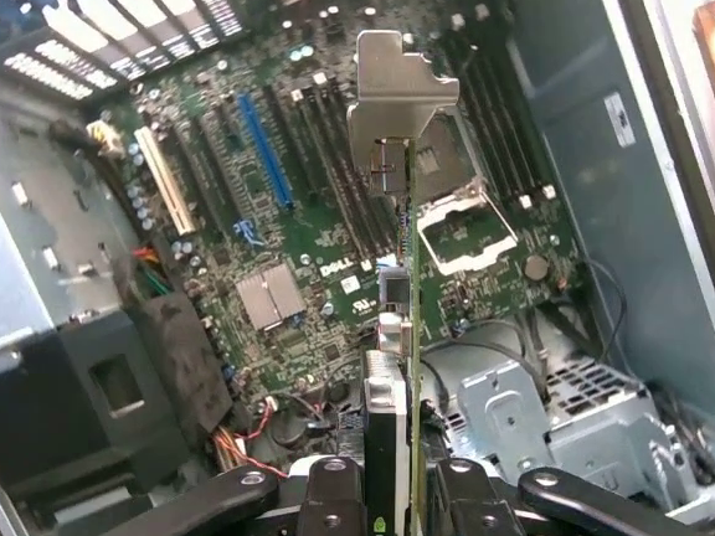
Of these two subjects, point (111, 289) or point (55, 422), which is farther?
point (111, 289)

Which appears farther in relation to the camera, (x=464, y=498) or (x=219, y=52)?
(x=219, y=52)

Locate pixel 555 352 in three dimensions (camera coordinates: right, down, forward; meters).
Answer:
(0.174, 0.075, 0.424)

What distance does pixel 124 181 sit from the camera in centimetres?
39.2

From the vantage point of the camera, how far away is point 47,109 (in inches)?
13.40

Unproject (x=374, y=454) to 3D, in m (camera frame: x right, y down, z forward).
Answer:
(0.004, 0.047, 0.122)

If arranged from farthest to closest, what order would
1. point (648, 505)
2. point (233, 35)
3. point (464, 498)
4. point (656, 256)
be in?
point (233, 35), point (648, 505), point (656, 256), point (464, 498)

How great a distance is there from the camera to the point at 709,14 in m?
0.40

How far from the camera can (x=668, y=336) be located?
12.42 inches

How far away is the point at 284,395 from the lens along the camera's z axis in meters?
0.40

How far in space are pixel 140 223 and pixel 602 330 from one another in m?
0.39

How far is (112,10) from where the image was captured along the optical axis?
29.1cm

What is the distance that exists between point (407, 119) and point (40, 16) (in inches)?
10.18

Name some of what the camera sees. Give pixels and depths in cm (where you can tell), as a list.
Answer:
- gpu (406,350)
- drive cage (553,411): 35.3 cm
- CPU socket (466,231): 40.0 cm
- motherboard (305,242): 39.8 cm

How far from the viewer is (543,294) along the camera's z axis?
0.40 metres

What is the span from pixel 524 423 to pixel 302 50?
320 millimetres

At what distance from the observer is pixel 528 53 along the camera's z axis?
1.204ft

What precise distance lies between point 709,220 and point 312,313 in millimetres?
275
